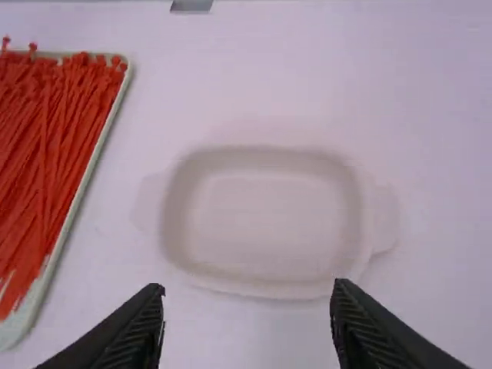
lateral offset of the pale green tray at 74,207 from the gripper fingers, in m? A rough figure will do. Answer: 0.19 m to the left, approximately.
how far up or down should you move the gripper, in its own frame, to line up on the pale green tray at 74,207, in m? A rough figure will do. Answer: It's 0.09 m down.
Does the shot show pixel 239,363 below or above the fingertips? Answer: Pixel 239,363 appears below the fingertips in the shot.
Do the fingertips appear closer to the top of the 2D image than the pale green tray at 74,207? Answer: No.
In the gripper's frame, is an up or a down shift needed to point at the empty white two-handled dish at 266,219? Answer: It's down.
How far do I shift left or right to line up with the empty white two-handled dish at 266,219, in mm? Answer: About 18 mm to the right.
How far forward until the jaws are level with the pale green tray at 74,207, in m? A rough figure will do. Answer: 0.22 m.
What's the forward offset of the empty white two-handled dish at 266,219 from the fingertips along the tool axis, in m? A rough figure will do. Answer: Close to 0.19 m.
